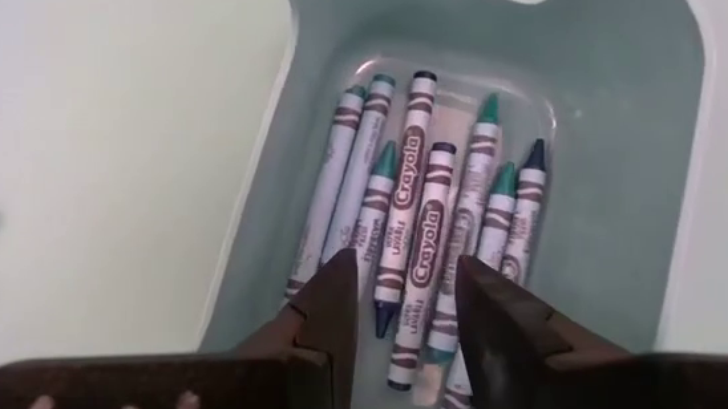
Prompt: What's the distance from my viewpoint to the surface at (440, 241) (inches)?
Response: It's about 5.6 inches away.

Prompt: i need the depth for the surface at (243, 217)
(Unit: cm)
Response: Depth: 11.6 centimeters.

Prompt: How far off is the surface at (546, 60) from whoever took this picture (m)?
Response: About 0.135 meters.

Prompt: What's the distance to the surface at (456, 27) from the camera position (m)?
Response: The camera is 0.137 meters from the surface at (456, 27).

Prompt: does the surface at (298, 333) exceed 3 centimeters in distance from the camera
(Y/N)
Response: Y

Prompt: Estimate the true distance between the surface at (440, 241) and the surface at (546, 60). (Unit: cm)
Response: Looks like 6.7 centimeters.

